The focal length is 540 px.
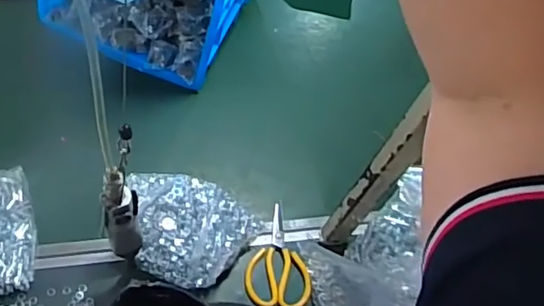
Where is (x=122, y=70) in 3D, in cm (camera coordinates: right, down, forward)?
(-31.0, -17.2, 106.9)

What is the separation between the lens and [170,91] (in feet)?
3.575

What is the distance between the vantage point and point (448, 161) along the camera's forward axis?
30.8 centimetres

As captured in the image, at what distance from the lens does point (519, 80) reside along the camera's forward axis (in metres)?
0.275

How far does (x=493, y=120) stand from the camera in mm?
288

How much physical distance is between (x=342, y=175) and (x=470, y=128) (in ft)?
2.469

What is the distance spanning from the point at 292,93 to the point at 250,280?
1.276ft

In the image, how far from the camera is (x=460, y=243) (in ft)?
0.905

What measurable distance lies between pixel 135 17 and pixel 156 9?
45mm

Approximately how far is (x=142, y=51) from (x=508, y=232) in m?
0.914

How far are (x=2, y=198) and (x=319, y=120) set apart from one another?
607 millimetres

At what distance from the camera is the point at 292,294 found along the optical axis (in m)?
0.921

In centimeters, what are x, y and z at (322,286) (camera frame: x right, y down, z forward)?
(7.6, 21.8, 93.0)

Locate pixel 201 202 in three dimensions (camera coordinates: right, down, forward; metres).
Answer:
(-0.121, 0.082, 0.896)

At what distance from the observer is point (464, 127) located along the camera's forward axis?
29.9 cm

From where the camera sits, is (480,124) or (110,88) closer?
(480,124)

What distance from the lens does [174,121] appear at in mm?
1097

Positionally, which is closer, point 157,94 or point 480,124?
point 480,124

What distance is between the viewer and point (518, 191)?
267 millimetres

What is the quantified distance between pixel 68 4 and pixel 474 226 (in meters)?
0.953
